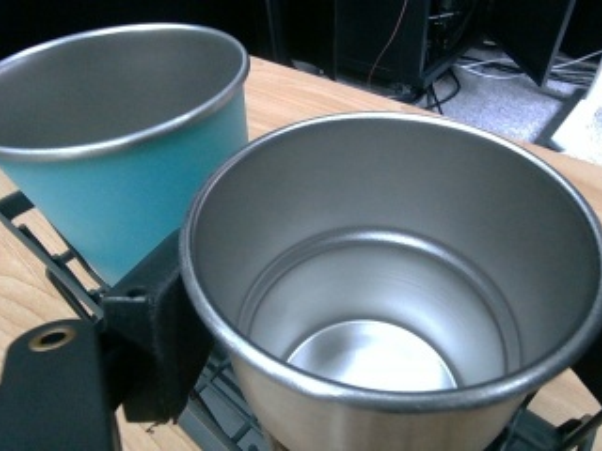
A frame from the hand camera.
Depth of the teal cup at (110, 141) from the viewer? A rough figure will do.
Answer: 10 centimetres
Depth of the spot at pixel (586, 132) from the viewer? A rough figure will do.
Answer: 134 centimetres
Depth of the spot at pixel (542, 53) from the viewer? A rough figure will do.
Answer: 135 centimetres
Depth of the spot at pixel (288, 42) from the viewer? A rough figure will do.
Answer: 157 centimetres
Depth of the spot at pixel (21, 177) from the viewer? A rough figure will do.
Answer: 11 centimetres
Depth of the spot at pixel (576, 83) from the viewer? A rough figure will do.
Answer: 159 centimetres
